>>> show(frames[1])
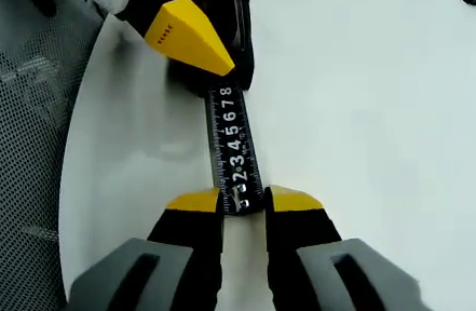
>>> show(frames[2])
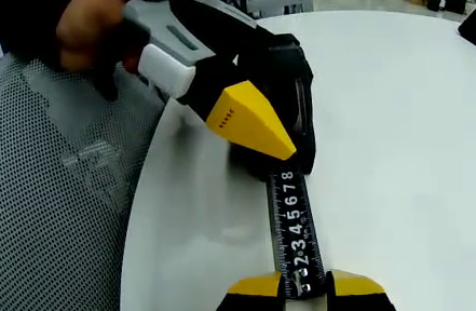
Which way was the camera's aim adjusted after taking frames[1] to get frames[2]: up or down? up
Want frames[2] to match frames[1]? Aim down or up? down
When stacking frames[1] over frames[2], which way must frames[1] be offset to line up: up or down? down
